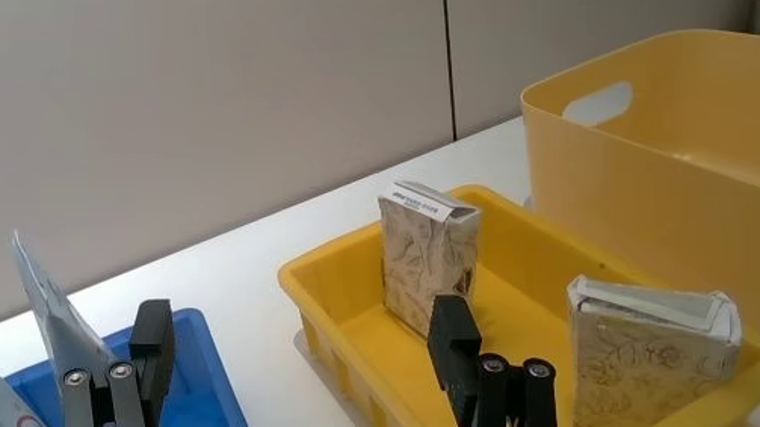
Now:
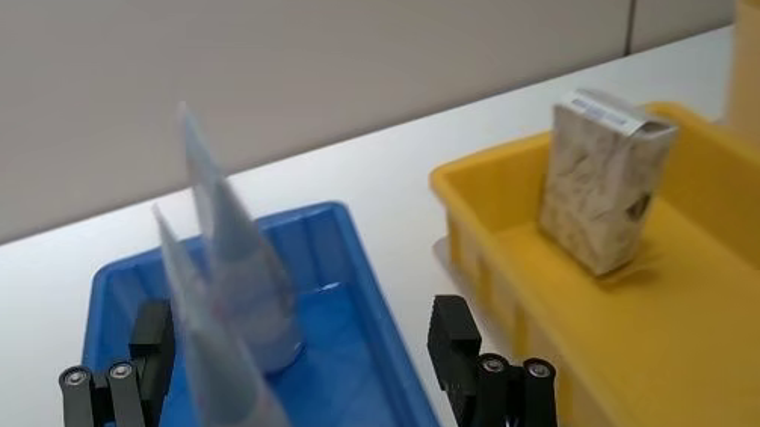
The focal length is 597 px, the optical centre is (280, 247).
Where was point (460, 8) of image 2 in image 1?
[297, 110]
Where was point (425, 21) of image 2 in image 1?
[266, 124]
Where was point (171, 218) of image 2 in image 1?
[29, 338]
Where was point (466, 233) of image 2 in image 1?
[317, 325]
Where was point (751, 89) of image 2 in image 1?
[543, 169]
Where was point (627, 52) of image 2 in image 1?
[451, 137]
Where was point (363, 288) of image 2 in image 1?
[219, 395]
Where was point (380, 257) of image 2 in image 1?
[243, 355]
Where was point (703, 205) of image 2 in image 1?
[522, 273]
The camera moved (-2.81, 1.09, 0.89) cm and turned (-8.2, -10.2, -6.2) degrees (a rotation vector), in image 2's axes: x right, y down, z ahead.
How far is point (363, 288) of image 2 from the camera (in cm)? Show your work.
Match in image 1: (219, 395)
Lens distortion: small
Without the rotation = (219, 395) rotated by (8.2, 10.2, 6.2) degrees = (315, 305)
Parallax in x = 315 - 363 = -48 px
Pixels from centre = 315 - 280 = 35 px
Depth = (focal length × move right - pixels from centre × move ahead) / parallax = (597 × (-2.81) - 35 × 0.89) / (-48) = (-1677.57 - 31.15) / (-48) = -1708.72 / (-48) = 35.6 cm
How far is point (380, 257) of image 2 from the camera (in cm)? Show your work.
Match in image 1: (243, 355)
Lens distortion: small
Without the rotation = (243, 355) rotated by (8.2, 10.2, 6.2) degrees = (343, 270)
Parallax in x = 343 - 380 = -37 px
Pixels from centre = 343 - 280 = 63 px
Depth = (focal length × move right - pixels from centre × move ahead) / parallax = (597 × (-2.81) - 63 × 0.89) / (-37) = (-1677.57 - 56.07) / (-37) = -1733.64 / (-37) = 46.9 cm
